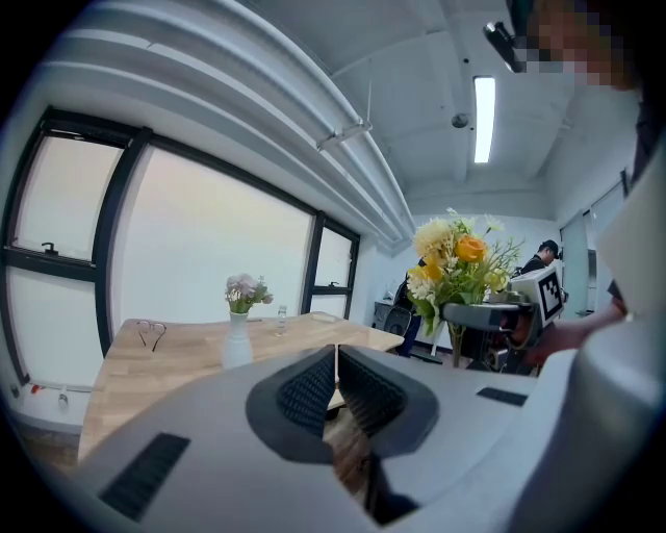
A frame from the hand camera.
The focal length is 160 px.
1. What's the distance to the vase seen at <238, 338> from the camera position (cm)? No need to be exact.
38 cm
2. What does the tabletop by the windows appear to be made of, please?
Light-coloured wood
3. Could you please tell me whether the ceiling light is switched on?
Yes, the ceiling light is on.
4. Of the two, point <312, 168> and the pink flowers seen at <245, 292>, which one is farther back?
point <312, 168>
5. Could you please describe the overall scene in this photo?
This is a wide-angle view of a bright indoor room with white walls, black-framed windows and pipes along the upper wall. A table with a few items on it stands by the windows, and bouquets are visible in front of the gripper. People are partly visible on the right side.
